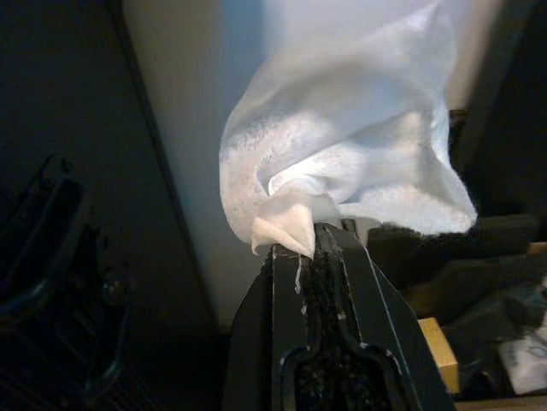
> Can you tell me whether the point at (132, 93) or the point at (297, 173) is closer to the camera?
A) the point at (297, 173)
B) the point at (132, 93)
A)
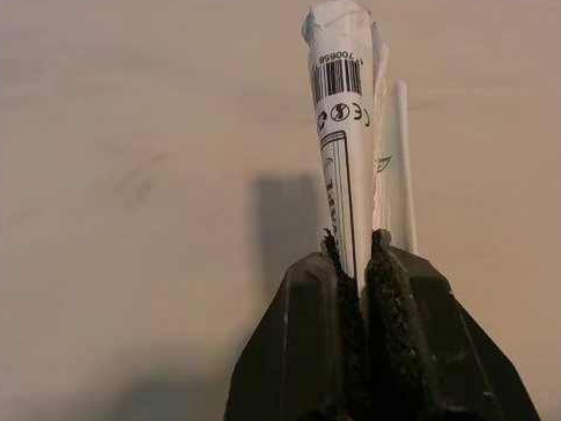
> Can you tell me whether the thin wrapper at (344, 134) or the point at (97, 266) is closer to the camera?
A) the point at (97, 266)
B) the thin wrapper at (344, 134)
B)
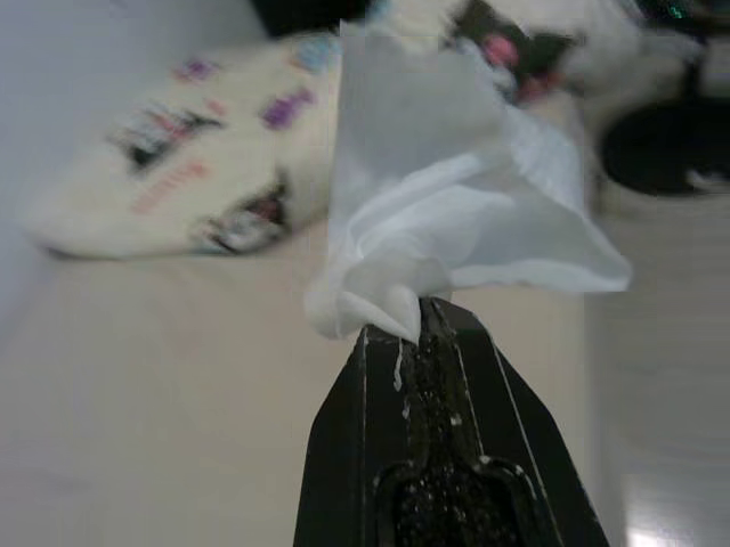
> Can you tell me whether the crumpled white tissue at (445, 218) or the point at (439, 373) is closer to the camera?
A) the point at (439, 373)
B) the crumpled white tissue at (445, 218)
A)
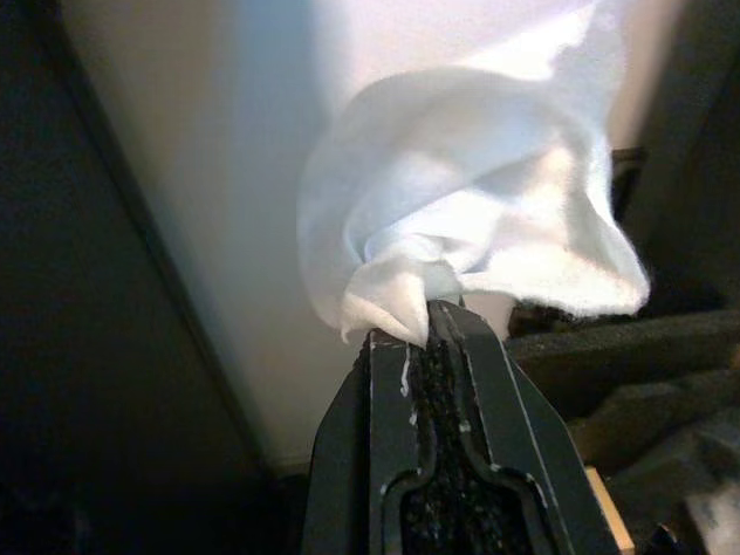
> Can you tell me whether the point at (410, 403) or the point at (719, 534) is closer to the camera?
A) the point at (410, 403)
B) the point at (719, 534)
A)
